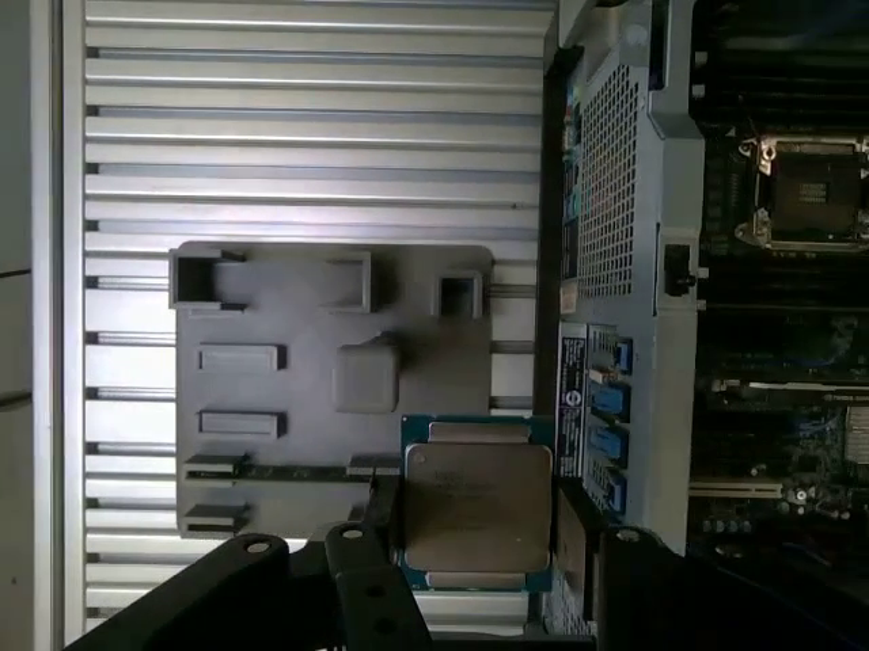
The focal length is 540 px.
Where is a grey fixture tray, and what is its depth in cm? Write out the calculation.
Position in the image: (312, 345)
Endpoints: (178, 389), (489, 389)
Size in pixels = 489 - 178 = 311 px
True size ≈ 21.6 cm
Depth = focal length * true size / size in pixels = 540 * 21.6 / 311 = 37.5 cm
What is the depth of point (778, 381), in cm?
28.9
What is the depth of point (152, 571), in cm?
38.6
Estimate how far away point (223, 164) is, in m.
0.37
